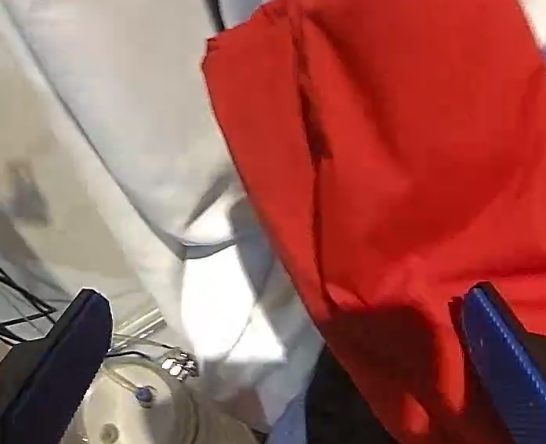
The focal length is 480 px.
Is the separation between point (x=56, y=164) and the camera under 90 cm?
yep
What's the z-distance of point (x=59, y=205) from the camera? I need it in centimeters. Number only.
65.8
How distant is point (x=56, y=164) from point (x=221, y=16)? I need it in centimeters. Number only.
43.5
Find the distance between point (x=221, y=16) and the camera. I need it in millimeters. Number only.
265
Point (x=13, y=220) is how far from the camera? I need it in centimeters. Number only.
64.2
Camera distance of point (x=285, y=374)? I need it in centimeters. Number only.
40.5
